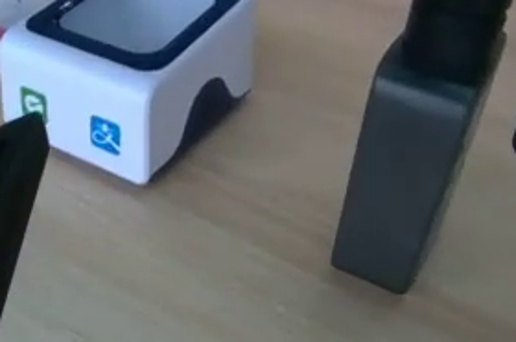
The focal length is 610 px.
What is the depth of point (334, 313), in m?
0.26
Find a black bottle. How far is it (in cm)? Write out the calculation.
Location: (430, 89)
Endpoints: (371, 91), (475, 129)
Span in the image = √((475 − 371)² + (129 − 91)²) = 111 px
Actual span ≈ 3.6 cm
Depth = focal length × actual span / span in the image = 610 × 3.6 / 111 = 19.8 cm
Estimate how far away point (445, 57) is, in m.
0.20
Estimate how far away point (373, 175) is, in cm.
22.6
